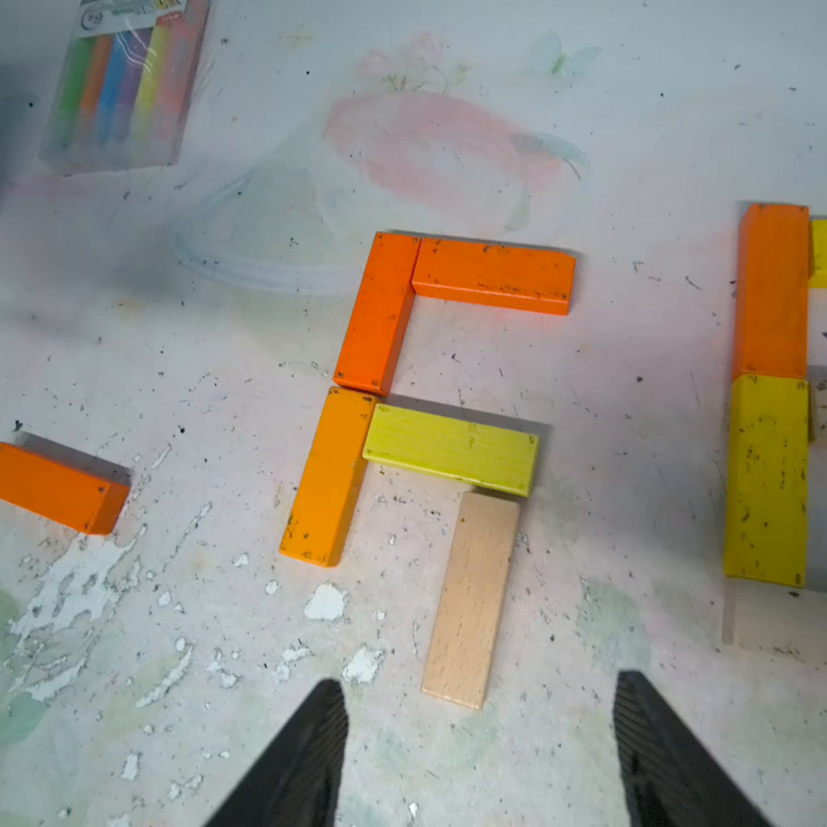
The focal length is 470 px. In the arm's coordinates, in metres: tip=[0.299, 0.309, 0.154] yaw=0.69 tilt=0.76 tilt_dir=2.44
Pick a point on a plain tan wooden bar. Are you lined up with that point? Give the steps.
Plain tan wooden bar: at (470, 598)
Where the gripper would land, going straight down: (518, 623)
Gap right in the picture ≈ -0.022 m
Gap up in the picture ≈ 0.011 m
Picture right, in the arm's axes = (cos(yaw), sin(yaw)) = (cos(0.69), sin(0.69)) = (0.771, 0.637)
Picture up, in the arm's axes = (-sin(yaw), cos(yaw)) = (-0.637, 0.771)
Move = gap right × picture right + gap up × picture up = -0.022 × (0.771, 0.637) + 0.011 × (-0.637, 0.771) = (-0.024, -0.006) m
Goal = tip + move = (0.299, 0.309) + (-0.024, -0.006) = (0.275, 0.303) m
Distance to move = √((-0.024)² + (-0.006)²) = 0.025 m
Lined up (within 0.02 m)? 0.025 ≥ 0.02, so no
